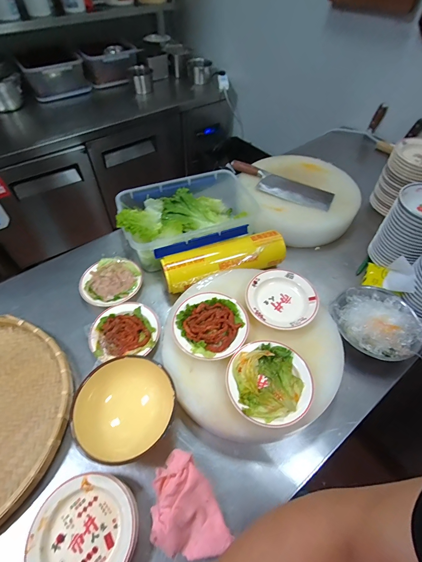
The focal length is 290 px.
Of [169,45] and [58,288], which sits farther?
[169,45]

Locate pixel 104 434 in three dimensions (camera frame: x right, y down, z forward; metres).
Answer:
(-0.184, 0.265, 0.502)

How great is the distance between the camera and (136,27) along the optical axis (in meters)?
1.510

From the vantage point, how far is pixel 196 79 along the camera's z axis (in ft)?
5.224

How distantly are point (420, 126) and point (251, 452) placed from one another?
1819 millimetres

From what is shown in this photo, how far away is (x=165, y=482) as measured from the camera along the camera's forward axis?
1.546ft

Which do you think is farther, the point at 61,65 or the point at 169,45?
the point at 169,45

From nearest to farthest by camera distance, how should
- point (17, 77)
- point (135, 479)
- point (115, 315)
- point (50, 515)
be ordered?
point (50, 515)
point (135, 479)
point (115, 315)
point (17, 77)

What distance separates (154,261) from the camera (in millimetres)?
766

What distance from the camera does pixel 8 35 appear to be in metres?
1.203

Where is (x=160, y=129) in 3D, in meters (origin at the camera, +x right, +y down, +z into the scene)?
(-0.303, -0.916, 1.759)

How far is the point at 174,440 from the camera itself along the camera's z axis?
21.87 inches

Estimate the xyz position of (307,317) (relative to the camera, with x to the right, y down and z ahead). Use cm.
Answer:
(20.6, 7.8, 62.2)

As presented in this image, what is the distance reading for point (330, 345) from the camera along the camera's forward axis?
0.604m

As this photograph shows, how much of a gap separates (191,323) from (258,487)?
319mm

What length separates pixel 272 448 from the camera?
0.579 m

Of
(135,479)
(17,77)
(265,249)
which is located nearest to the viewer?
(135,479)

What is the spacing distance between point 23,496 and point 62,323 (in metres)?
0.356

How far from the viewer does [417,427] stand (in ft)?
3.526

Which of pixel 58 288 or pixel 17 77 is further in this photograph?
pixel 17 77

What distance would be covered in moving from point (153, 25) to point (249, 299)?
67.63 inches

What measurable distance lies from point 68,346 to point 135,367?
215 mm

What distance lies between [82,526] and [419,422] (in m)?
1.148
